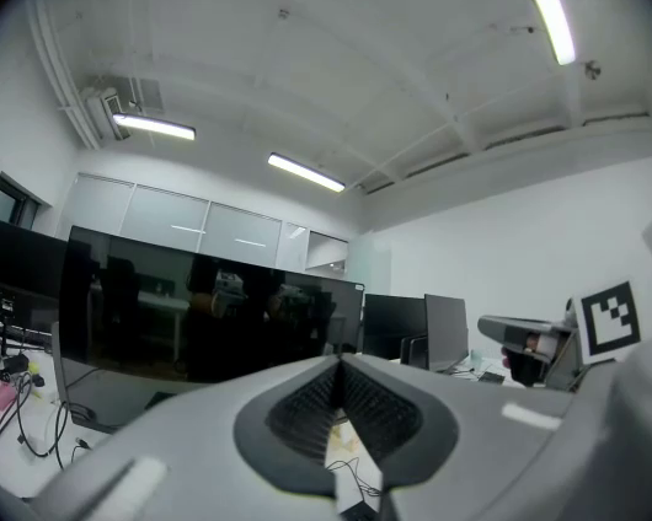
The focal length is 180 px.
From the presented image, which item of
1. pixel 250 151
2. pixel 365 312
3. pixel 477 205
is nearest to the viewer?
pixel 365 312

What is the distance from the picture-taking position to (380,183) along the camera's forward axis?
3.636m

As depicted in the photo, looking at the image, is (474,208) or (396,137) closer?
(474,208)

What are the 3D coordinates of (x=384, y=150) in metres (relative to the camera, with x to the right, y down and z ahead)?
(0.953, -1.835, 2.744)

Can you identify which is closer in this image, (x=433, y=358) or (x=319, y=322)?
(x=319, y=322)

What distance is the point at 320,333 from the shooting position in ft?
1.251

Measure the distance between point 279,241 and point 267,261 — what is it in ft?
1.234

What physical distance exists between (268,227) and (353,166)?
1928 mm

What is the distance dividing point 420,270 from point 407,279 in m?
0.241

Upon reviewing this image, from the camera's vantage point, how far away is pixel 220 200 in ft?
8.159

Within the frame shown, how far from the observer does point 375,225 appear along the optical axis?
11.697ft

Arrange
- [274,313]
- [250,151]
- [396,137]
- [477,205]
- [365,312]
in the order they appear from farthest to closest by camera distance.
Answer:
1. [250,151]
2. [396,137]
3. [477,205]
4. [365,312]
5. [274,313]

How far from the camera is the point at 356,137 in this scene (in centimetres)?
255.3

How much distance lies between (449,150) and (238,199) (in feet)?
11.054

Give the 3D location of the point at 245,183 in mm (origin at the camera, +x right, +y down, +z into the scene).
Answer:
(-1270, -1216, 2696)

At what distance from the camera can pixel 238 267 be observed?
1.029ft

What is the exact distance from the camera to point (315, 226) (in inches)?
128.27

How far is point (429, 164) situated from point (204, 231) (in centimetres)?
364.5

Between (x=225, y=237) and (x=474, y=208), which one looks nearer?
(x=474, y=208)

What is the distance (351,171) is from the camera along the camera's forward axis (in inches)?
133.61

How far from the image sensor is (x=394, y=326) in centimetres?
96.5

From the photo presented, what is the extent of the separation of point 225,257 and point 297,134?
2.201m

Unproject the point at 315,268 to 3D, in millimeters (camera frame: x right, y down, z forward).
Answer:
(-189, 144, 3331)
